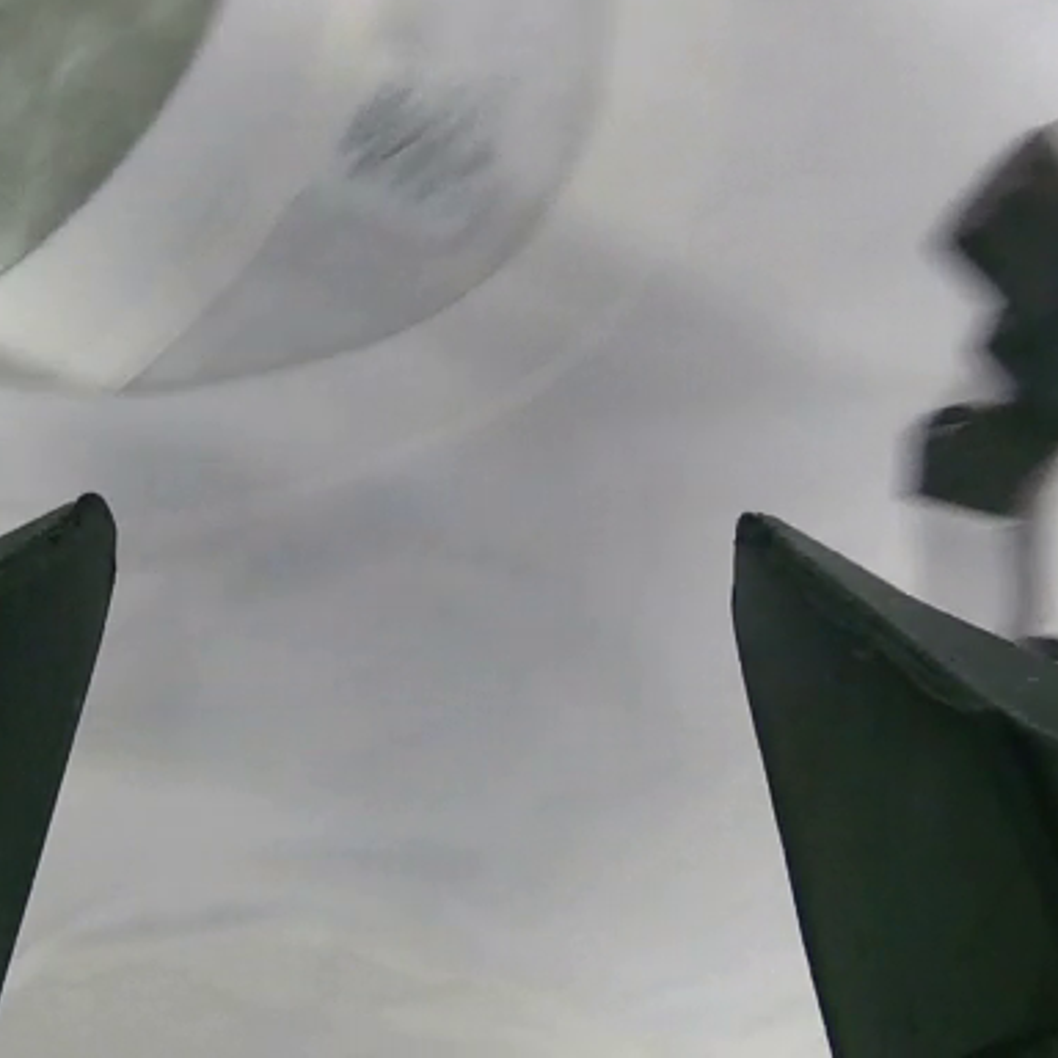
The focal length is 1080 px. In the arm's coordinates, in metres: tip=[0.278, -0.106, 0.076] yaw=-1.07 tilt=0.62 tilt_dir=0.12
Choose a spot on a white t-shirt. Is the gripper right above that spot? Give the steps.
White t-shirt: at (420, 789)
Where the gripper would land: (345, 393)
Error right in the image ≈ 0.015 m
Error up in the image ≈ -0.096 m
Image right, in the arm's axes = (cos(yaw), sin(yaw)) = (cos(-1.07), sin(-1.07)) = (0.480, -0.877)
Image up, in the arm's axes = (-sin(yaw), cos(yaw)) = (0.877, 0.480)
Move = error right × image right + error up × image up = 0.015 × (0.480, -0.877) + (-0.096) × (0.877, 0.480) = (-0.077, -0.059) m
Target = tip + move = (0.278, -0.106) + (-0.077, -0.059) = (0.201, -0.165) m
Distance to move = √((-0.077)² + (-0.059)²) = 0.097 m
Lined up (within 0.02 m)? 0.097 ≥ 0.02, so no
